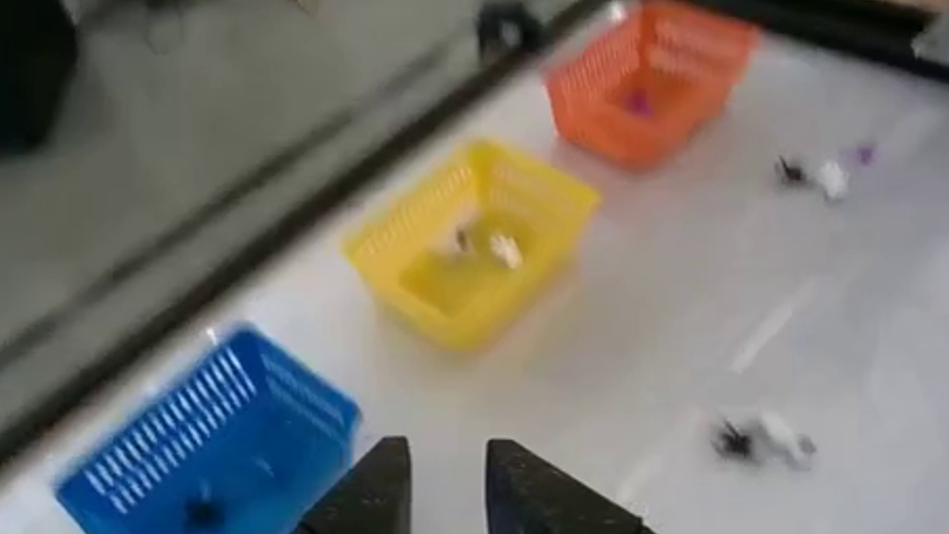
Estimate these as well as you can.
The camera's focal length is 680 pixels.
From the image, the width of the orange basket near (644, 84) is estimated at 16.5 cm.
